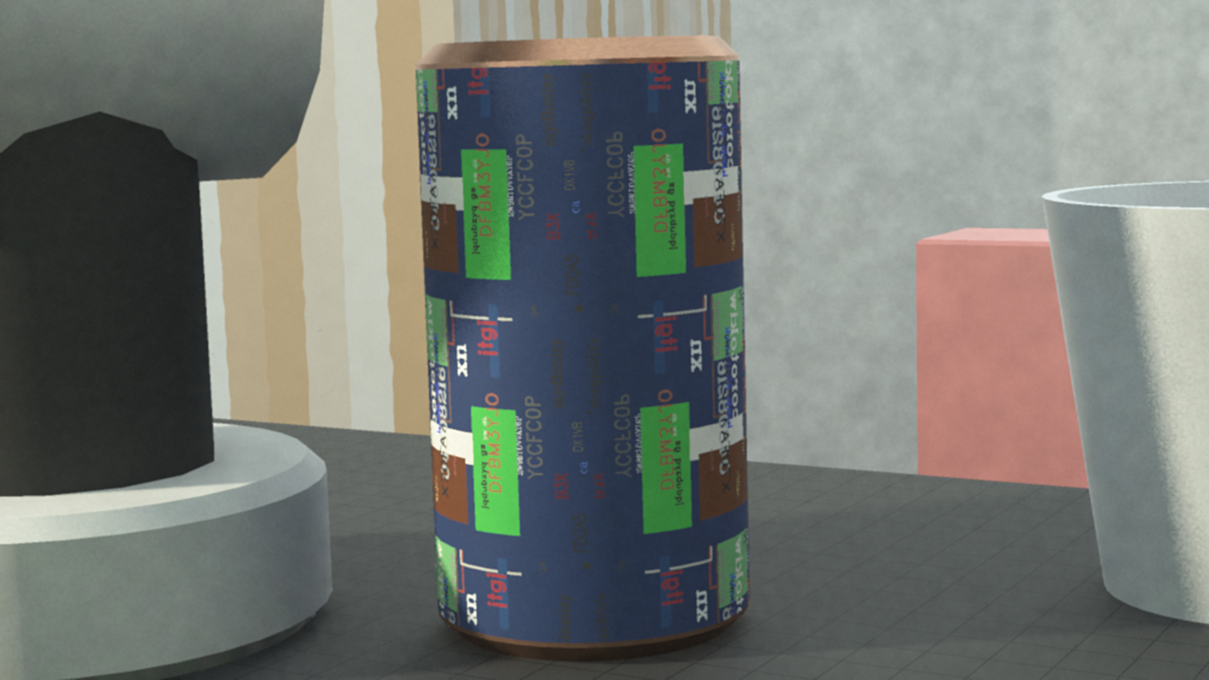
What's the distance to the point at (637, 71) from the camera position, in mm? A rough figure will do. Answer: About 374 millimetres
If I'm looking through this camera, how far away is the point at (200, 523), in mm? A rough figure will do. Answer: About 386 millimetres
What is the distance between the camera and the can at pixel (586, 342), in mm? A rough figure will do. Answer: About 379 millimetres
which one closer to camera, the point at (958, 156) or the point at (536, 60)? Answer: The point at (536, 60)
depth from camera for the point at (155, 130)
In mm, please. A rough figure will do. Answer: About 401 millimetres
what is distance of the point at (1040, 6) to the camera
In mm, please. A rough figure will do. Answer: About 3573 millimetres
